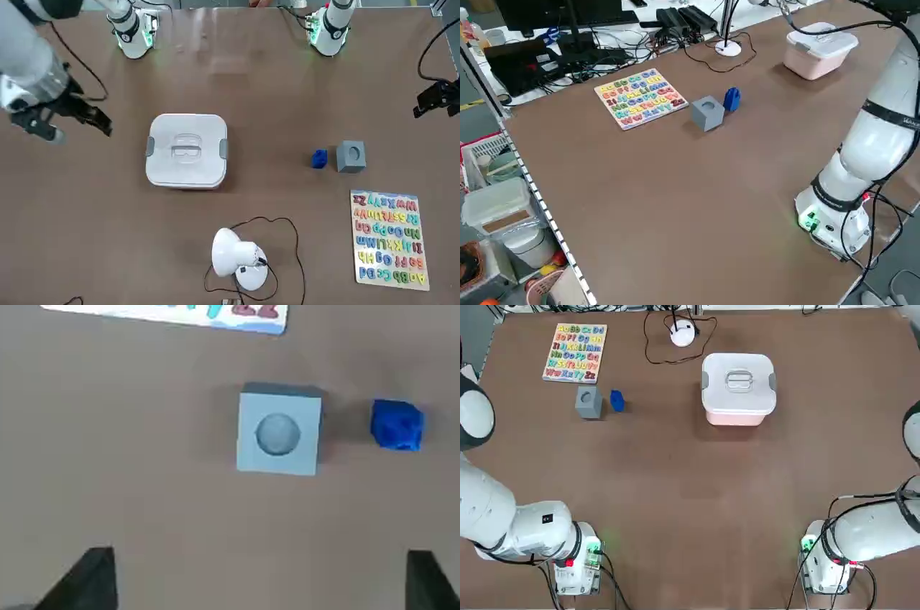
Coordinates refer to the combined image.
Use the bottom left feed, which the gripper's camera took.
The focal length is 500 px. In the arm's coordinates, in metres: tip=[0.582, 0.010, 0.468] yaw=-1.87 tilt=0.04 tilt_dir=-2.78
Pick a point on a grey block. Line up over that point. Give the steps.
Grey block: at (279, 428)
Where the gripper would land: (281, 379)
Gap right in the image ≈ -0.002 m
Gap up in the image ≈ -0.049 m
Image right, in the arm's axes = (cos(yaw), sin(yaw)) = (cos(-1.87), sin(-1.87)) = (-0.295, -0.956)
Image up, in the arm's axes = (-sin(yaw), cos(yaw)) = (0.956, -0.295)
Move = gap right × image right + gap up × image up = -0.002 × (-0.295, -0.956) + (-0.049) × (0.956, -0.295) = (-0.046, 0.016) m
Goal = tip + move = (0.582, 0.010) + (-0.046, 0.016) = (0.536, 0.026) m
Distance to move = √((-0.046)² + 0.016²) = 0.049 m
Lined up before the move (within 0.02 m)? 0.049 ≥ 0.02, so no
